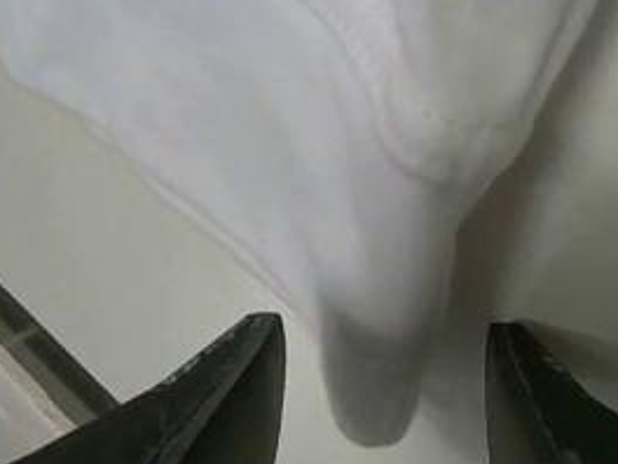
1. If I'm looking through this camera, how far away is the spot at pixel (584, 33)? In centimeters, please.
11.4 cm.
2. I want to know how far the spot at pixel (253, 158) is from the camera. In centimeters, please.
17.3 cm.
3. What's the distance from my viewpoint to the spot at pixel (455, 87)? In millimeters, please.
122 mm.
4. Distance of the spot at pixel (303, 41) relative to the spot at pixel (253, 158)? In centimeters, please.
3.1 cm.
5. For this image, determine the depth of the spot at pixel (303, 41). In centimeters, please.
14.8 cm.
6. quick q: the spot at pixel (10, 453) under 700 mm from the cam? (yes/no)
Yes.
